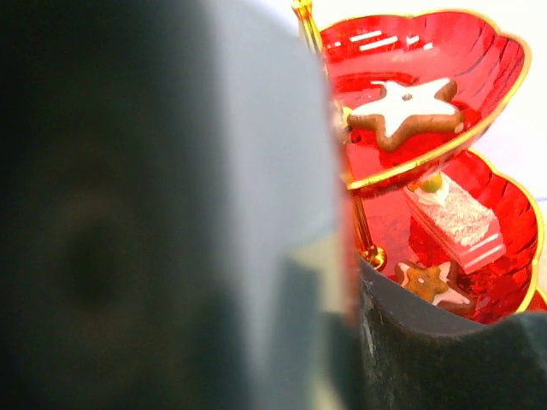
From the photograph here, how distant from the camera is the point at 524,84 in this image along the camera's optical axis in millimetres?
316

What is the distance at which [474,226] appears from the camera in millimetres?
203

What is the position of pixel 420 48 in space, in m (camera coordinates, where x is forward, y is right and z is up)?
(0.180, 0.072, 0.077)

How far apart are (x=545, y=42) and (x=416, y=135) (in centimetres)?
25.0

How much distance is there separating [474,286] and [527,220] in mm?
45

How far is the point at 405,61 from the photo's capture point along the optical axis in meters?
0.181

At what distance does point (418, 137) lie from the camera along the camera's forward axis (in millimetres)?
140

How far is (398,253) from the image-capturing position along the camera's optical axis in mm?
230

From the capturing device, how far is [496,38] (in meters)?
0.154

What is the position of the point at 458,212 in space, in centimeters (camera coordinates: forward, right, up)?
(21.1, 10.7, -0.4)

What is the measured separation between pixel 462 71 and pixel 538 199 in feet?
0.950

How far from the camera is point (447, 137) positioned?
0.139 metres

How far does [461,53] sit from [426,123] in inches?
2.22

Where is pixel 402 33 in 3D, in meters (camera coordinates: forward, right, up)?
(0.188, 0.066, 0.088)

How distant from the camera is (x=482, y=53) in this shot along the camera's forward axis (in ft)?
0.513

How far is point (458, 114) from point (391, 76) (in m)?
0.049

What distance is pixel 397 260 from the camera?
0.227 meters
